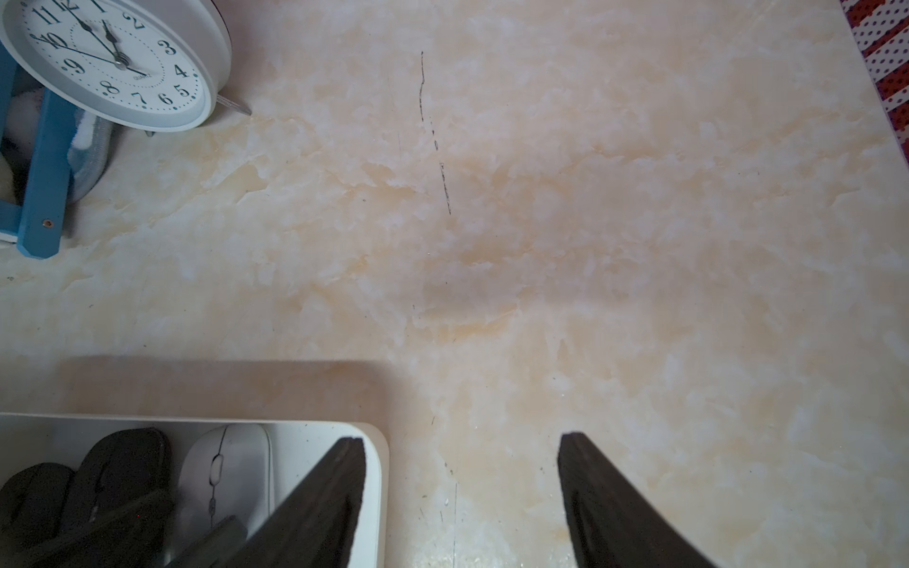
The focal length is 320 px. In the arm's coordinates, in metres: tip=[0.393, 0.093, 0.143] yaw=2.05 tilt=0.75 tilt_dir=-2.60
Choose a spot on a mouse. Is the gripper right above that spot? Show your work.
Mouse: at (225, 483)
Going straight down, the gripper lands at: (468, 415)
Offset right in the image: about -0.149 m
Offset up in the image: about -0.037 m
Image right, in the arm's axes = (cos(yaw), sin(yaw)) = (cos(2.05), sin(2.05)) = (-0.461, 0.887)
Image up, in the arm's axes = (-sin(yaw), cos(yaw)) = (-0.887, -0.461)
Move = offset right * image right + offset up * image up = -0.149 * (-0.461, 0.887) + (-0.037) * (-0.887, -0.461) = (0.102, -0.115) m
Goal = tip + move = (0.393, 0.093) + (0.102, -0.115) = (0.495, -0.022) m
Length of the move = sqrt(0.102^2 + (-0.115)^2) = 0.154 m
Lined up (within 0.02 m)? 0.154 >= 0.02, so no
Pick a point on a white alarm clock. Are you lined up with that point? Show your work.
White alarm clock: at (134, 60)
Going straight down, the gripper lands at: (468, 415)
Offset right in the image: about -0.230 m
Offset up in the image: about 0.216 m
Image right, in the arm's axes = (cos(yaw), sin(yaw)) = (cos(2.05), sin(2.05)) = (-0.461, 0.887)
Image up, in the arm's axes = (-sin(yaw), cos(yaw)) = (-0.887, -0.461)
Move = offset right * image right + offset up * image up = -0.230 * (-0.461, 0.887) + 0.216 * (-0.887, -0.461) = (-0.086, -0.304) m
Goal = tip + move = (0.393, 0.093) + (-0.086, -0.304) = (0.307, -0.211) m
Length of the move = sqrt((-0.086)^2 + (-0.304)^2) = 0.316 m
Lined up (within 0.02 m)? 0.316 >= 0.02, so no
